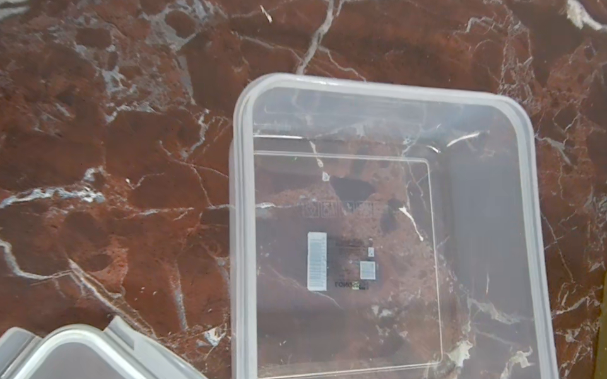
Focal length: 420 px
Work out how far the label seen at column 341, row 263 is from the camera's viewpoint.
28.2 centimetres
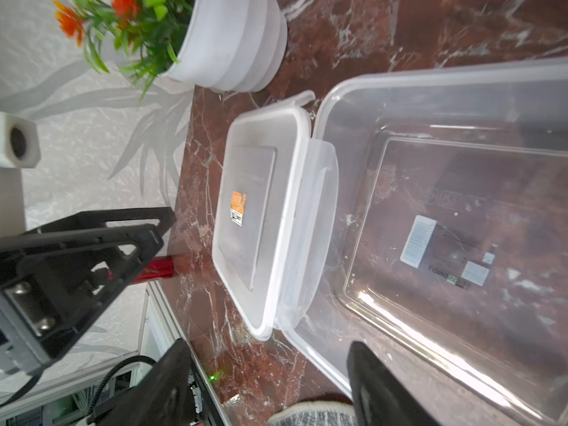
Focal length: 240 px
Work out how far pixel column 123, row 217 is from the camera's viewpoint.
20.6 centimetres
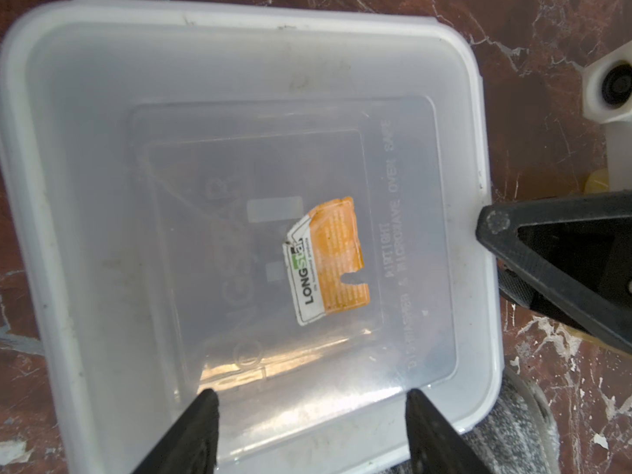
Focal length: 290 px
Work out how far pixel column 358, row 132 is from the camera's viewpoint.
14.0 centimetres
